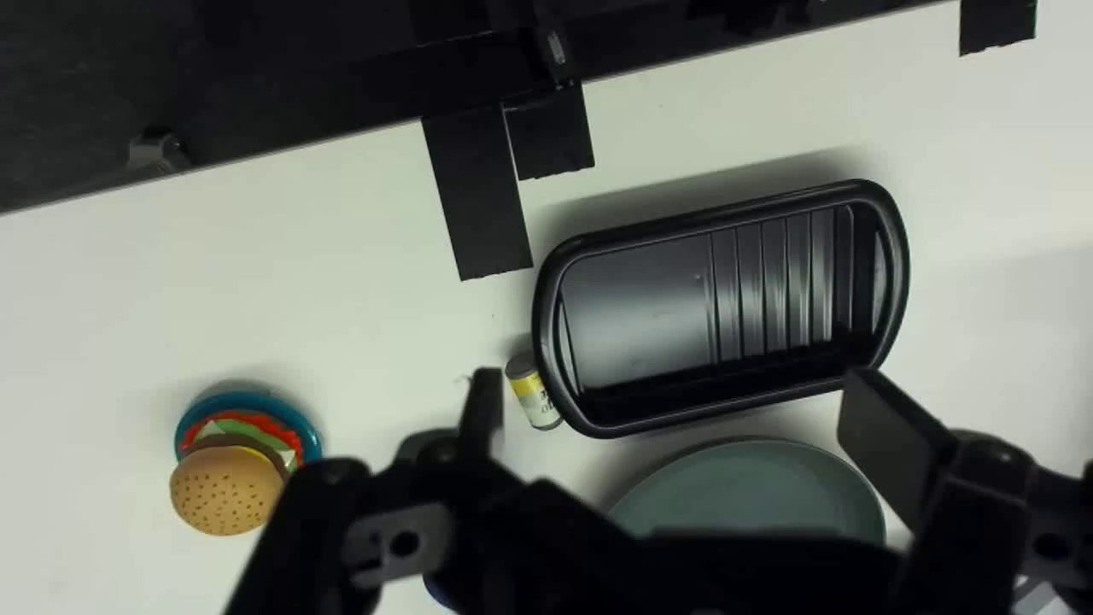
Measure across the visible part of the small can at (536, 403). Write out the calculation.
True size ≈ 5.7 cm
Edges: (515, 356), (548, 429)
Apparent size = √((548 - 515)² + (429 - 356)²) = 80 px
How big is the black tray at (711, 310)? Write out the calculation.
True size ≈ 25.5 cm
Edges: (534, 349), (909, 271)
Apparent size = √((909 - 534)² + (349 - 271)²) = 383 px
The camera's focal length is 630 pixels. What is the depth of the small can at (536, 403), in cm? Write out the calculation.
Depth = focal length · true size / apparent size = 630 · 5.7 / 80 = 44.9 cm
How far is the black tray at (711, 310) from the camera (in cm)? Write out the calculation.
Depth = focal length · true size / apparent size = 630 · 25.5 / 383 = 41.9 cm
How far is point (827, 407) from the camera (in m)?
0.497
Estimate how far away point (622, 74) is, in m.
0.383
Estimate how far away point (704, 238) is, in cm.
42.2
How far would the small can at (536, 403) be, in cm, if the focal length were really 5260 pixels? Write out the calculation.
Depth = focal length · true size / apparent size = 5260 · 5.7 / 80 = 374.8 cm
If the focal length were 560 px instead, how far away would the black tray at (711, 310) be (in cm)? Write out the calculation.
Depth = focal length · true size / apparent size = 560 · 25.5 / 383 = 37.3 cm
